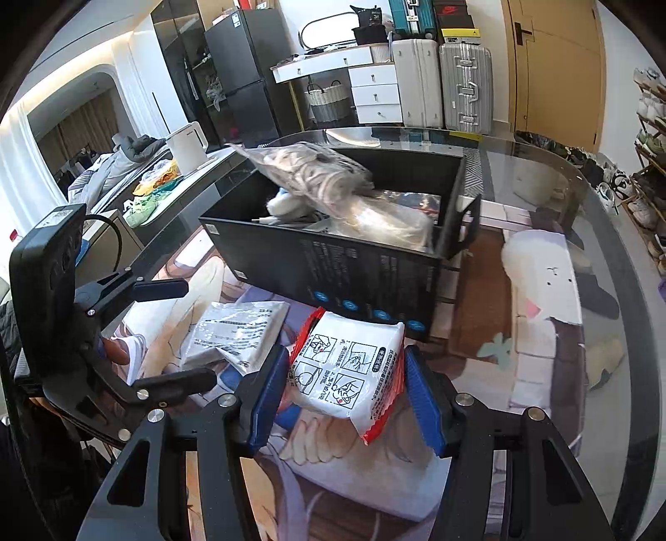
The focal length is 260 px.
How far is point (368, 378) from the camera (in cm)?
9.5
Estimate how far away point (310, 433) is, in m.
0.15
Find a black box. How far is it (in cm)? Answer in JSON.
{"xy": [364, 280], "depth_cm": 15.1}
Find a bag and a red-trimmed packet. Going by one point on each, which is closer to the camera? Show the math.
Bag: at (417, 113), depth ≈ 168.4 cm
Red-trimmed packet: at (348, 365), depth ≈ 10.0 cm
Comparison: 10.0 < 168.4
Closer to the camera: red-trimmed packet
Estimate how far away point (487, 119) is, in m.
1.45
